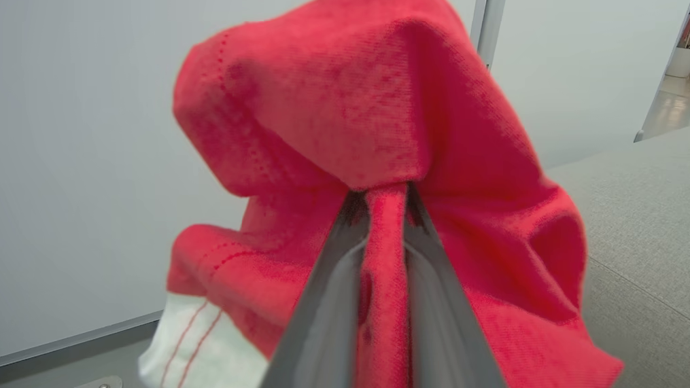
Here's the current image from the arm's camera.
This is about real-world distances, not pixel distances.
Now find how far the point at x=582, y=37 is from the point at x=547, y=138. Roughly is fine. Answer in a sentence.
The point at x=582, y=37 lies at a distance from the point at x=547, y=138 of about 11in.
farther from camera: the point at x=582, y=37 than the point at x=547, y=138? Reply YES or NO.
NO
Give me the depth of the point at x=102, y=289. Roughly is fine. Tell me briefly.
From the lens, the point at x=102, y=289 is about 22in away.
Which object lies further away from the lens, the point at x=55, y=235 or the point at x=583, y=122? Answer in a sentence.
For the point at x=55, y=235 versus the point at x=583, y=122, the deeper object is the point at x=583, y=122.
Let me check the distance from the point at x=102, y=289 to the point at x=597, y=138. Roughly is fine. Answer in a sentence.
The point at x=597, y=138 lies at a distance from the point at x=102, y=289 of about 55in.
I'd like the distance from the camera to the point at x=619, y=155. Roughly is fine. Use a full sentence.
The distance between the camera and the point at x=619, y=155 comes out to 25in.
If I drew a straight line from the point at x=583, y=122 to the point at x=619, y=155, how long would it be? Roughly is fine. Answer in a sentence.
Going straight from the point at x=583, y=122 to the point at x=619, y=155 covers 17in.
